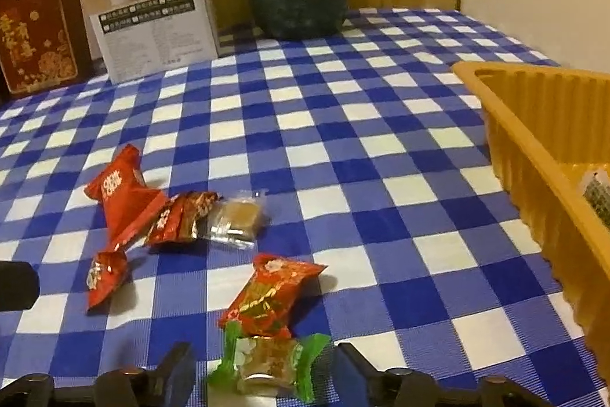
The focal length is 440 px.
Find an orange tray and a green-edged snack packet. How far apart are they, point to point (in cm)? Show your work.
Orange tray: at (555, 125), depth ≈ 23.8 cm
Green-edged snack packet: at (258, 366), depth ≈ 16.1 cm
Difference across the image ≈ 23.8 cm
Depth difference = 23.8 − 16.1 = 7.7 cm
Distance = √(difference across the image² + depth difference²) = √(23.8² + 7.7²) = 25.0 cm
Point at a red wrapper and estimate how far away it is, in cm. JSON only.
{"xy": [262, 308], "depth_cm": 18.0}
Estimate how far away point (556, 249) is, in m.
0.172
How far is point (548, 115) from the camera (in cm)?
23.6
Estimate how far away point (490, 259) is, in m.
0.201
